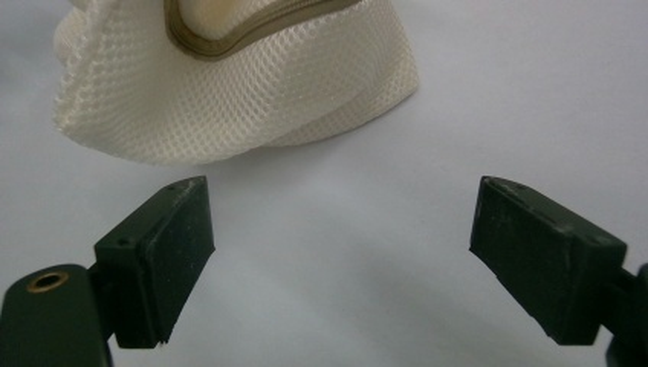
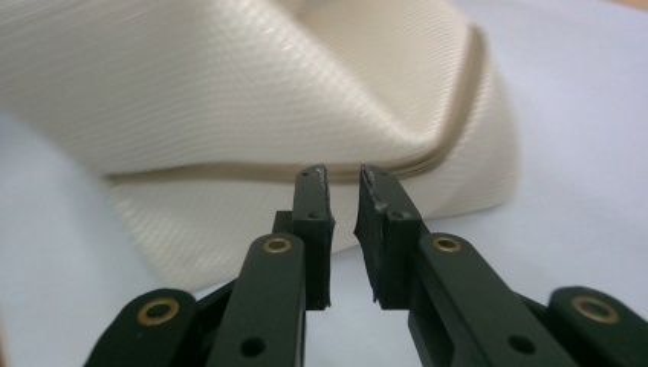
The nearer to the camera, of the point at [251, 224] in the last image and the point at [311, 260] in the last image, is the point at [311, 260] in the last image.
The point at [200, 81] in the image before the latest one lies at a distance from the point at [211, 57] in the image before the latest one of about 1.3 centimetres.
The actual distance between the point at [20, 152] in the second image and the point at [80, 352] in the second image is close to 21.5 centimetres.
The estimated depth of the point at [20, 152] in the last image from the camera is 29.6 centimetres.
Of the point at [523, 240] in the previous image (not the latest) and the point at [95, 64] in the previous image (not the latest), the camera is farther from the point at [95, 64] in the previous image (not the latest).
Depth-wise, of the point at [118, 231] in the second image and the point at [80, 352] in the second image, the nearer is the point at [80, 352] in the second image.
